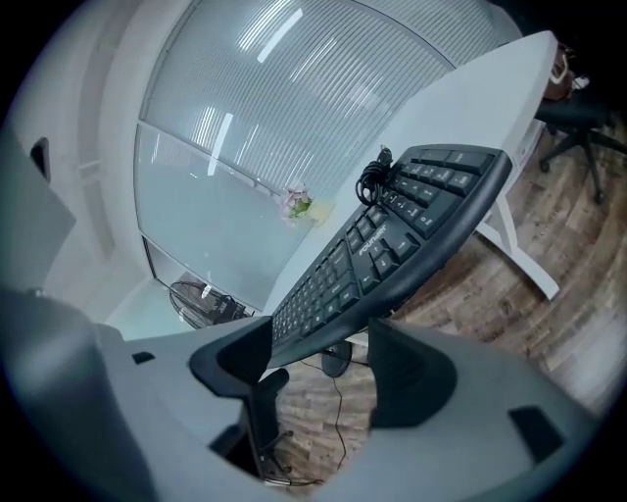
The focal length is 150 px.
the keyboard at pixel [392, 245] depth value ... 9.7 centimeters
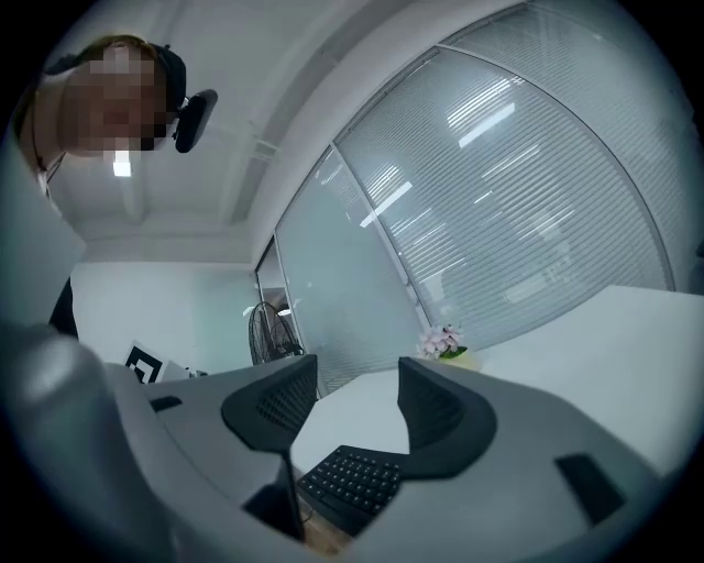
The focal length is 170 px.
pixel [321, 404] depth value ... 57.7 centimeters
